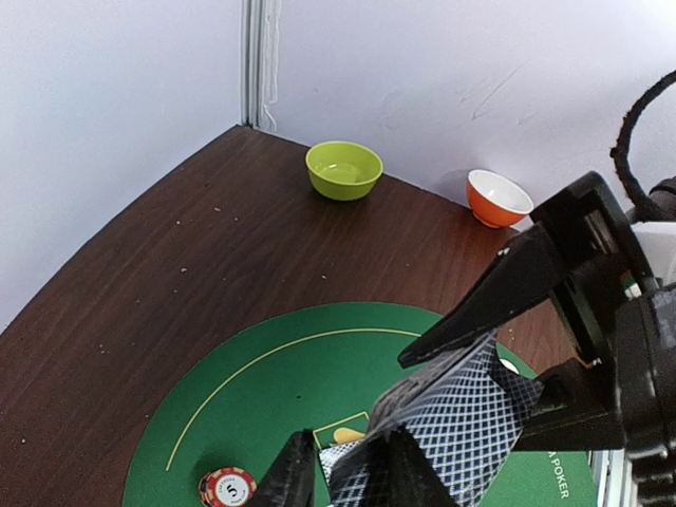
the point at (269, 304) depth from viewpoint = 39.1 cm
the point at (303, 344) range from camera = 36.3 cm
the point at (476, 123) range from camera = 51.7 cm
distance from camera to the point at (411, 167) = 62.5 cm
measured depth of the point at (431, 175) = 61.9 cm
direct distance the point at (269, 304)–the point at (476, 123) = 42.1 cm
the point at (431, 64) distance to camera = 48.4 cm
